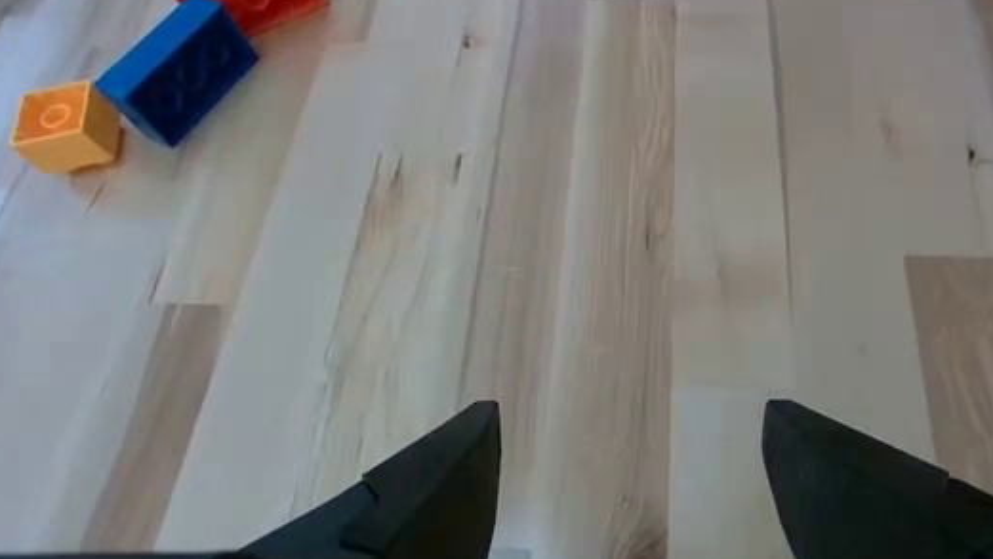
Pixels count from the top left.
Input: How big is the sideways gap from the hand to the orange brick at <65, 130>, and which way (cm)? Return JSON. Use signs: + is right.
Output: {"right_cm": -23.5}
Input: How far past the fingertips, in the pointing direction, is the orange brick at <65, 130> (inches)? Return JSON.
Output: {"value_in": 7.3}
